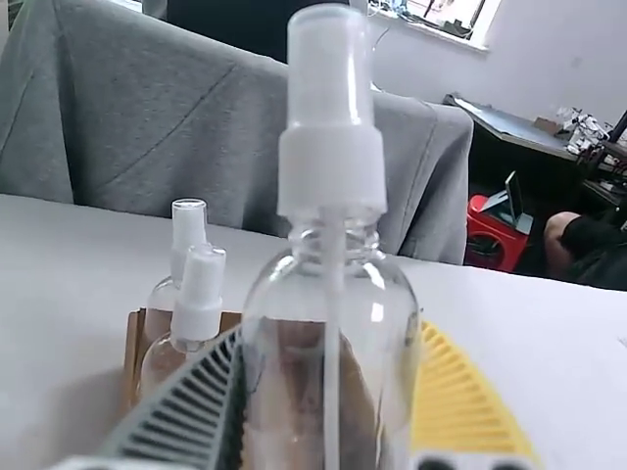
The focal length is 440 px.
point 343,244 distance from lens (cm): 9.3
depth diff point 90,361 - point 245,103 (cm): -15.0
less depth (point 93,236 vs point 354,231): point 354,231
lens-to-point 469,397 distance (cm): 8.7
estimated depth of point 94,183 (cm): 52.7
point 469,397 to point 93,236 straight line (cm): 46.6
